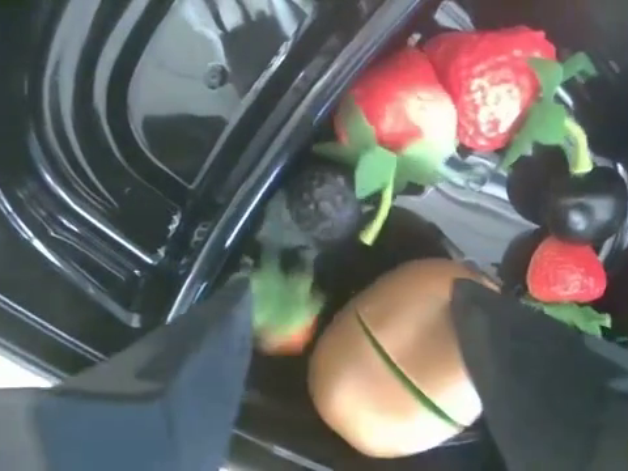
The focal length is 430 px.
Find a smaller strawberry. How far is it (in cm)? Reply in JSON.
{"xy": [565, 274], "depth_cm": 13.1}
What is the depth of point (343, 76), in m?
0.092
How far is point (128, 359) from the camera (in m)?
0.065
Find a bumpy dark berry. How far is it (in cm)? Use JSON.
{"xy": [319, 203], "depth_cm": 10.8}
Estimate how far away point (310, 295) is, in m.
0.125
